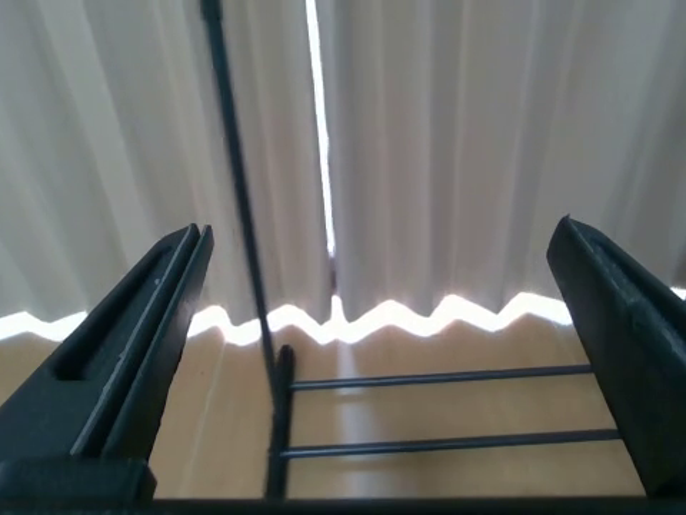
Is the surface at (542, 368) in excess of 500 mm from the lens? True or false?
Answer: true
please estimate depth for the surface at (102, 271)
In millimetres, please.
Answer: approx. 1115 mm
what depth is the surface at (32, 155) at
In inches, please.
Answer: approx. 36.9 in
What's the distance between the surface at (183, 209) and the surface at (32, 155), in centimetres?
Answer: approx. 30.5 cm
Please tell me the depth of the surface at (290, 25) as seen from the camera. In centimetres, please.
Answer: approx. 79.4 cm
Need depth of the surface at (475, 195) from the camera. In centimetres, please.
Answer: approx. 98.0 cm
